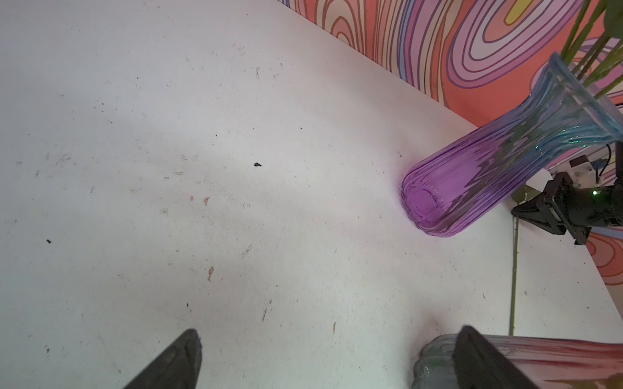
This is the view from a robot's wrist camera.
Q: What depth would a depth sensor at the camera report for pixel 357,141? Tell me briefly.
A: From the viewpoint of this photo, pixel 357,141 is 41.4 centimeters away.
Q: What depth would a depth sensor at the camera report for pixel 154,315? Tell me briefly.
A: From the viewpoint of this photo, pixel 154,315 is 21.1 centimeters away.
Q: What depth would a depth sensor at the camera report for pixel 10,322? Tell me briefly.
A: From the viewpoint of this photo, pixel 10,322 is 17.9 centimeters away.
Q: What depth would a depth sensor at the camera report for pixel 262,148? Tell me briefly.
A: From the viewpoint of this photo, pixel 262,148 is 32.6 centimeters away.
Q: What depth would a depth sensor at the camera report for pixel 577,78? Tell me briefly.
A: From the viewpoint of this photo, pixel 577,78 is 22.4 centimeters away.
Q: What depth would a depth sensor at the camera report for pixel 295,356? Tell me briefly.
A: From the viewpoint of this photo, pixel 295,356 is 23.9 centimeters away.
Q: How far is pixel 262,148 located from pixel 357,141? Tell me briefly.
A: Pixel 262,148 and pixel 357,141 sit about 15.5 centimeters from each other.
